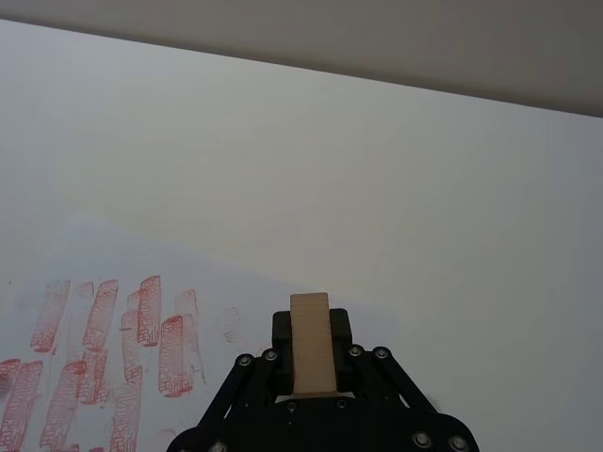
> what depth is the paper at <105, 330> at
[inches] Return JSON.
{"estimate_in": 8.0}
> Which of these is closer to the viewer: the stamp at <311, 343> or the surface at <200, 128>? Return JSON.
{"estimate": "stamp at <311, 343>"}
> Estimate the extra distance from the camera to the surface at <40, 137> compared with the surface at <558, 218>. [inches] Return JSON.
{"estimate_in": 2.7}
> Find the distance between the surface at <59, 426> and the camera. [inches] Return JSON.
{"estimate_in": 7.0}
> For the log: distance between the surface at <583, 373> and the stamp at <311, 343>, in inches? Return JSON.
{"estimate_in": 5.4}
> I'd like the distance from the camera to the surface at <244, 198>. [inches] Return JSON.
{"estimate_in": 9.7}
> Give the depth of the surface at <583, 373> relative to the camera. [inches] Return JSON.
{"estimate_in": 7.0}
> Work out how far the surface at <423, 144> is from the camera's viewpoint. [inches] Return JSON.
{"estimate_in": 10.2}
